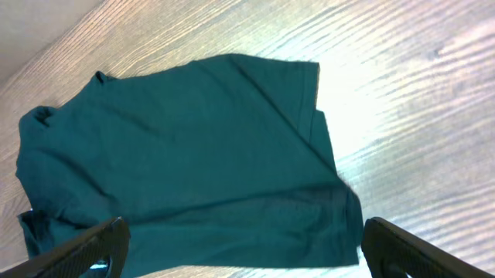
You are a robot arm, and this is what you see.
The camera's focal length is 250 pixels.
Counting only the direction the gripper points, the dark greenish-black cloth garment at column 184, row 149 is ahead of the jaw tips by 28.8 cm.
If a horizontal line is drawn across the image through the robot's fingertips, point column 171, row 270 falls below it.
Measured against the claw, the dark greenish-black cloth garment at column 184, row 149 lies left.
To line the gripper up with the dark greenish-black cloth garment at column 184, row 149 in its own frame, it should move 10.0 cm to the left and 11.4 cm down.
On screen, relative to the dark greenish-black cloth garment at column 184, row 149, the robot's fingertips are lower.
